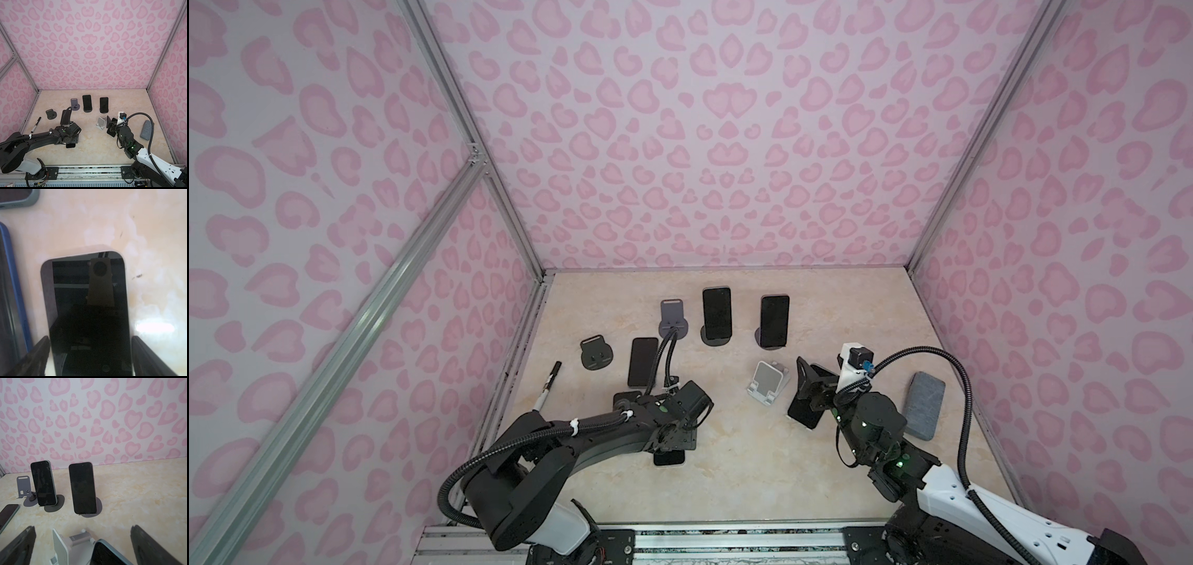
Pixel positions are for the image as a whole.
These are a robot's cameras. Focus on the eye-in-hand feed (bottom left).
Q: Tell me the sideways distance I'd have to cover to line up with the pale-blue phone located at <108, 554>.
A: 4 cm right
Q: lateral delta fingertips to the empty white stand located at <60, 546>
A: 4 cm left
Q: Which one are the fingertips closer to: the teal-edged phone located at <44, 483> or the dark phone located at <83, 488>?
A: The dark phone
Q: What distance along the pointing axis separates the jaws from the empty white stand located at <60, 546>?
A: 6 cm
